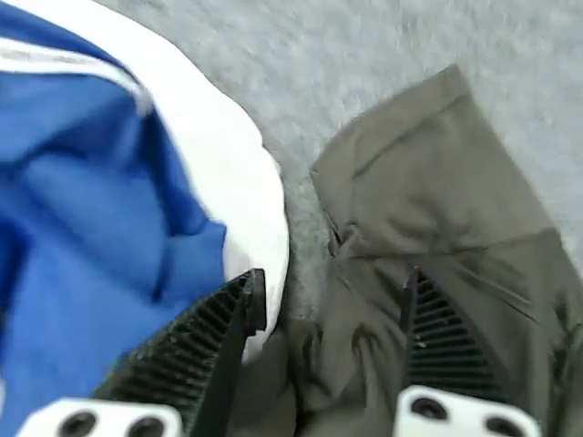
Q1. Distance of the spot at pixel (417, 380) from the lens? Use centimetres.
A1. 8.4 centimetres.

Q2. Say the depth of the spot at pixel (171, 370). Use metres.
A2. 0.088 metres.

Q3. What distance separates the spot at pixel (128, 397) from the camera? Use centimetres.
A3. 8.0 centimetres.

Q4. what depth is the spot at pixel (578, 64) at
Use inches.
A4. 9.5 inches.

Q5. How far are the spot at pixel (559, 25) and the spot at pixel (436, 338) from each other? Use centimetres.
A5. 24.0 centimetres.

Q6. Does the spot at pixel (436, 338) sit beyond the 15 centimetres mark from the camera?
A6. No.

